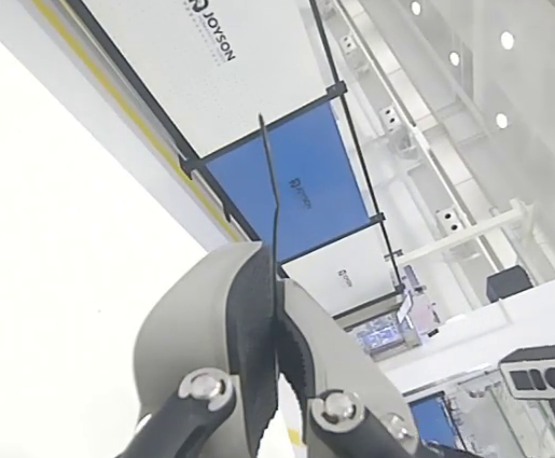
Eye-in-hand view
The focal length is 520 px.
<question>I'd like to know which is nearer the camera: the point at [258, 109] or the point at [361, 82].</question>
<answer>Between the point at [361, 82] and the point at [258, 109], the nearer to the camera turns out to be the point at [258, 109].</answer>
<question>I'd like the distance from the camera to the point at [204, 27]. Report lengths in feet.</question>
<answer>The point at [204, 27] lies at roughly 7.8ft from the camera.</answer>
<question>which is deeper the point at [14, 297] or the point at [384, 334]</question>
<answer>In terms of distance to the camera, between the point at [14, 297] and the point at [384, 334] the larger belongs to the point at [384, 334].</answer>
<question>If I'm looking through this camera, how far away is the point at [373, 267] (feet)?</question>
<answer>The distance from the camera to the point at [373, 267] is 12.7ft.</answer>
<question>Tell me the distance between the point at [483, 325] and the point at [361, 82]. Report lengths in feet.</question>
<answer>The 3D distance between the point at [483, 325] and the point at [361, 82] comes to 15.3ft.</answer>
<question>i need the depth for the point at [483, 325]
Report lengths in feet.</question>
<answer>From the viewpoint of this photo, the point at [483, 325] is 12.1ft away.</answer>
